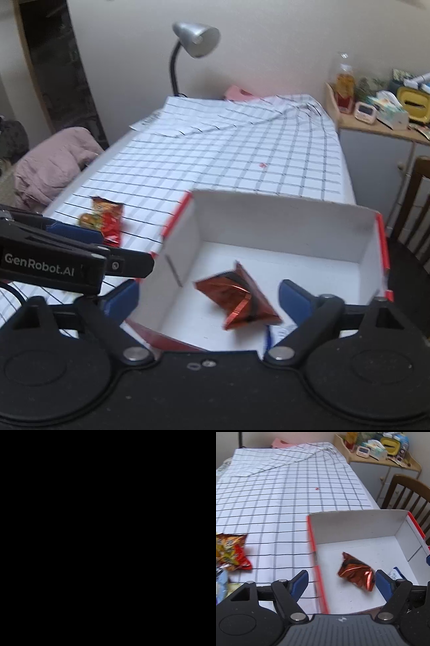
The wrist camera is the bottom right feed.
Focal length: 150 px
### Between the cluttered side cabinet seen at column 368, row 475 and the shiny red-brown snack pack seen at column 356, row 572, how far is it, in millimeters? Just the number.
734

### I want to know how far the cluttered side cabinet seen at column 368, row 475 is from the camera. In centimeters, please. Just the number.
83.4

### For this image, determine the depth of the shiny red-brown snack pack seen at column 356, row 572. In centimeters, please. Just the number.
31.1

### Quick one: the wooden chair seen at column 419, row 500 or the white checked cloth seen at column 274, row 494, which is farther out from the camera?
wooden chair

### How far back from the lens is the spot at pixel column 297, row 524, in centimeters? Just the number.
44.0

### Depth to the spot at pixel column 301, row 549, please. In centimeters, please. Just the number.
38.7

